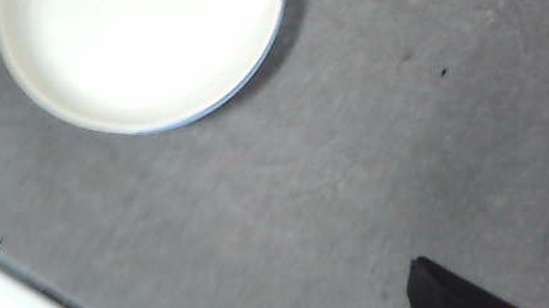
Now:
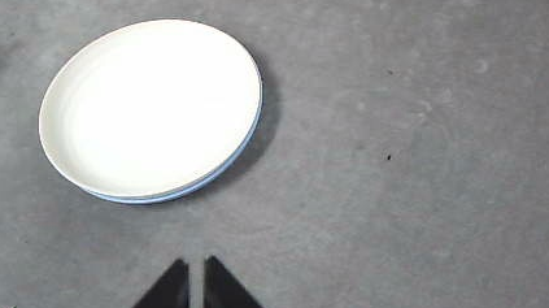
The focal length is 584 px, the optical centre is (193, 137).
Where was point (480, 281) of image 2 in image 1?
[539, 235]
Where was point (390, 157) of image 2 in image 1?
[444, 72]
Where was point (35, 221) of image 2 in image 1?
[10, 140]
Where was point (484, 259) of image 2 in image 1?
[547, 209]
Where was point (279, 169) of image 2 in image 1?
[304, 84]
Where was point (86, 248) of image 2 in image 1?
[74, 176]
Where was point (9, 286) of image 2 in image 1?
out of view
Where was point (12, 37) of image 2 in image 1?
out of view
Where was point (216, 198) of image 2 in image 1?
[226, 119]
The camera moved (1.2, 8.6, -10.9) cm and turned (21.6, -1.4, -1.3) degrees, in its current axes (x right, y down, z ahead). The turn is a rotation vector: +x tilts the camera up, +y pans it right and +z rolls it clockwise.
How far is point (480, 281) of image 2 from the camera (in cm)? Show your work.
Same point in image 1: (539, 235)
Lens distortion: small
Without the rotation = (539, 235) rotated by (-21.6, 1.4, 1.3) degrees = (610, 504)
Disparity in y = 504 − 281 = 223 px
Pixels from centre = 504 − 137 = 367 px
Depth = (focal length × move down − pixels from centre × move ahead) / disparity = (584 × 8.6 − 367 × (-10.9)) / 223 = (5022.4 − (-4000.3)) / 223 = 9022.7 / 223 = 40.5 cm
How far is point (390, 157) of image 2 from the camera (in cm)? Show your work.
Same point in image 1: (444, 72)
Lens distortion: small
Without the rotation = (444, 72) rotated by (-21.6, 1.4, 1.3) degrees = (469, 303)
Disparity in y = 303 − 157 = 146 px
Pixels from centre = 303 − 137 = 166 px
Depth = (focal length × move down − pixels from centre × move ahead) / disparity = (584 × 8.6 − 166 × (-10.9)) / 146 = (5022.4 − (-1809.4)) / 146 = 6831.8 / 146 = 46.8 cm
